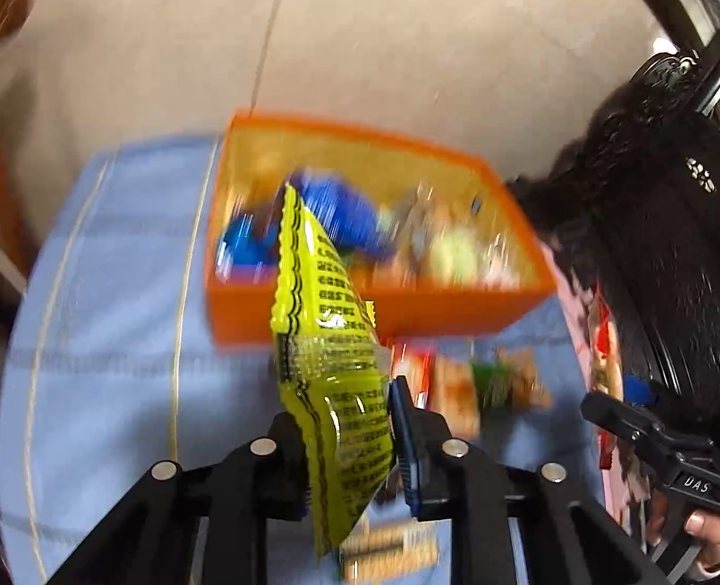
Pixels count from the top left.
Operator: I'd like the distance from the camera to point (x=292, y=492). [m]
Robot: 0.066m.
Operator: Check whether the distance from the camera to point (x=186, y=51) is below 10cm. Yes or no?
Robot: No.
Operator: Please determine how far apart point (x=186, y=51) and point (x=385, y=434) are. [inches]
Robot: 16.5in.
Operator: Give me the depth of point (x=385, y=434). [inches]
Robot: 3.6in.
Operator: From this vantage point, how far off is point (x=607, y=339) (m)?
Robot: 0.150m.
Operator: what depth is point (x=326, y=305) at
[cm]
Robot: 9.1cm.
